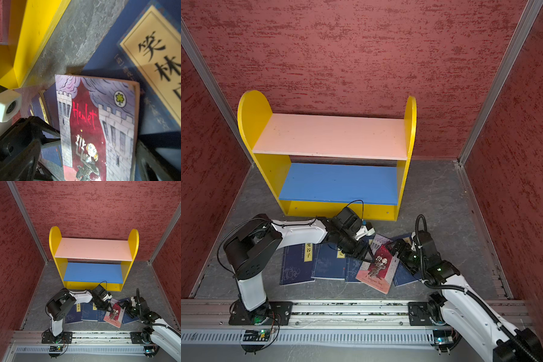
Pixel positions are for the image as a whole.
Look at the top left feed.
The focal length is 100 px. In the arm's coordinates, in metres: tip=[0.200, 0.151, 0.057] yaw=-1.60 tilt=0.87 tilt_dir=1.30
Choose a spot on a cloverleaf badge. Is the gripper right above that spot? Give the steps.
Cloverleaf badge: pixel (119, 100)
Spot straight below the gripper: (101, 134)
Error right in the picture ≈ 0.017 m
Error up in the picture ≈ 0.042 m
Picture right, in the arm's axes = (cos(yaw), sin(yaw)) = (cos(-1.60), sin(-1.60)) = (-0.029, -1.000)
Picture up, in the arm's axes = (-sin(yaw), cos(yaw)) = (1.000, -0.029)
Move = error right × picture right + error up × picture up = 0.017 × (-0.029, -1.000) + 0.042 × (1.000, -0.029) = (0.042, -0.018) m
Target = tip + move = (0.200, 0.151) + (0.042, -0.018) = (0.242, 0.133) m
Length of the move = √(0.042² + (-0.018)²) = 0.046 m
Lined up (within 0.02 m)? 0.046 ≥ 0.02, so no
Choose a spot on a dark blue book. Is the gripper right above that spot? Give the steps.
Dark blue book: pixel (108, 47)
Spot straight below the gripper: (101, 134)
Error right in the picture ≈ -0.005 m (as if seen from straight overhead; perspective puts the point's pixel right of the landing spot)
Error up in the picture ≈ 0.083 m
Picture right, in the arm's axes = (cos(yaw), sin(yaw)) = (cos(-1.60), sin(-1.60)) = (-0.029, -1.000)
Picture up, in the arm's axes = (-sin(yaw), cos(yaw)) = (1.000, -0.029)
Move = error right × picture right + error up × picture up = -0.005 × (-0.029, -1.000) + 0.083 × (1.000, -0.029) = (0.083, 0.003) m
Target = tip + move = (0.200, 0.151) + (0.083, 0.003) = (0.283, 0.154) m
Length of the move = √(0.083² + 0.003²) = 0.083 m
Lined up (within 0.02 m)? 0.083 ≥ 0.02, so no
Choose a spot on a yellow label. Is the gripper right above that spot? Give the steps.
Yellow label: pixel (178, 81)
Spot straight below the gripper: (101, 134)
Error right in the picture ≈ 0.050 m
Error up in the picture ≈ 0.060 m
Picture right, in the arm's axes = (cos(yaw), sin(yaw)) = (cos(-1.60), sin(-1.60)) = (-0.029, -1.000)
Picture up, in the arm's axes = (-sin(yaw), cos(yaw)) = (1.000, -0.029)
Move = error right × picture right + error up × picture up = 0.050 × (-0.029, -1.000) + 0.060 × (1.000, -0.029) = (0.059, -0.052) m
Target = tip + move = (0.200, 0.151) + (0.059, -0.052) = (0.259, 0.099) m
Length of the move = √(0.059² + (-0.052)²) = 0.079 m
Lined up (within 0.02 m)? 0.079 ≥ 0.02, so no
